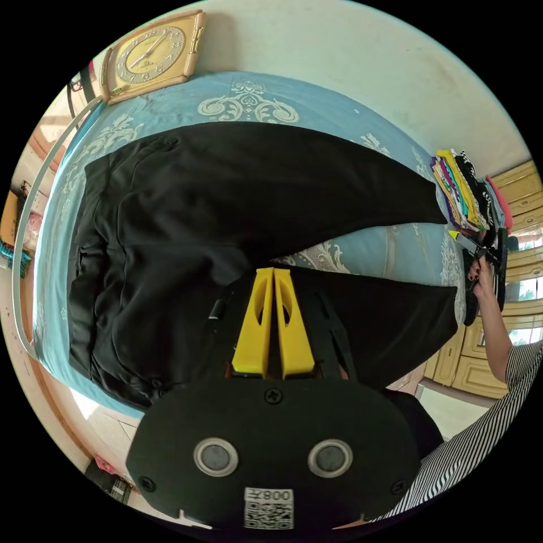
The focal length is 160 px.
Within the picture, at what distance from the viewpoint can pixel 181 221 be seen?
293 millimetres

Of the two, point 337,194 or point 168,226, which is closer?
point 168,226

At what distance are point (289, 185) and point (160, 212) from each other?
0.319 meters

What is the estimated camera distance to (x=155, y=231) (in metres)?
0.278

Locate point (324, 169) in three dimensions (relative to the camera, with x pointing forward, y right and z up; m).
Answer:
(0.398, 0.151, 0.322)

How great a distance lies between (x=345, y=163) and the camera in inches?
16.61

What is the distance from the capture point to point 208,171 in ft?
1.035

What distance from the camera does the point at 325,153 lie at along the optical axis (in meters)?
0.405

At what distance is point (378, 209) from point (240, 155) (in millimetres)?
464

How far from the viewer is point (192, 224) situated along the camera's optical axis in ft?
0.970

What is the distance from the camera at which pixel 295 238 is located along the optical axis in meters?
0.357

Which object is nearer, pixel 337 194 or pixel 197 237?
pixel 197 237

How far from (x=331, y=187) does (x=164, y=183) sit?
44.7cm

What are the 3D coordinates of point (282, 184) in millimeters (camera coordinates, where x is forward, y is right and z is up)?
(362, 22, 235)

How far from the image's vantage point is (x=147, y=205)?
27.8cm

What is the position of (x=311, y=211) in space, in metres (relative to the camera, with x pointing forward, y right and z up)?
(0.375, 0.095, 0.166)

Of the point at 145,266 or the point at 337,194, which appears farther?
the point at 337,194

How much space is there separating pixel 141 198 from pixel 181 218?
13.8 centimetres

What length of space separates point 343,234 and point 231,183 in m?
0.313

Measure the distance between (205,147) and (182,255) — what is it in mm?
307

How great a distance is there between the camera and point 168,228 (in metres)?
0.285
